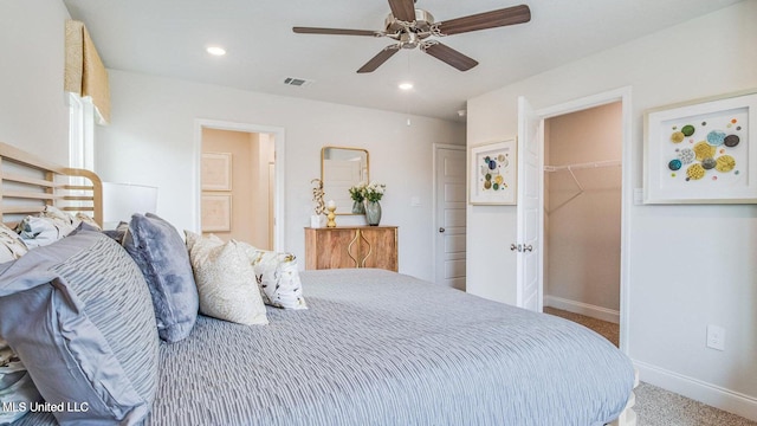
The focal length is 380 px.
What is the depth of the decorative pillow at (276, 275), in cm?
166.4
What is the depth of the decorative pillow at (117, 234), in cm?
138.2
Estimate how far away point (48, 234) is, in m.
1.30
